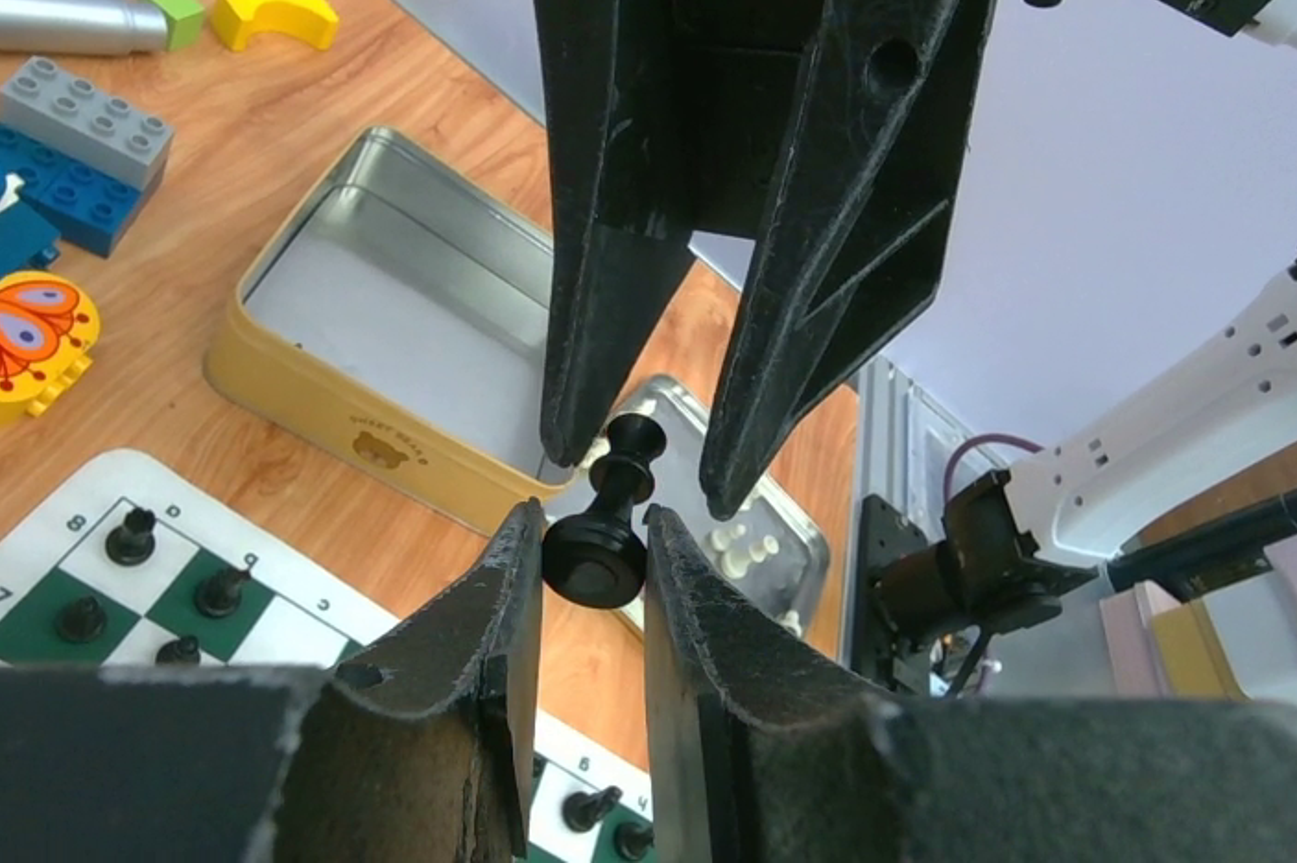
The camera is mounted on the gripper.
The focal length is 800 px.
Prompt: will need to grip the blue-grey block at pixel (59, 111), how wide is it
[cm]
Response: About 3.5cm.

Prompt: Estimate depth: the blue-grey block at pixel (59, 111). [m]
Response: About 0.357m.

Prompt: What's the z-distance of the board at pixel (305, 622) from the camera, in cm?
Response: About 34.7cm.

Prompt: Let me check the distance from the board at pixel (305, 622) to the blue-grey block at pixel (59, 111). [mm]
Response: About 256mm.

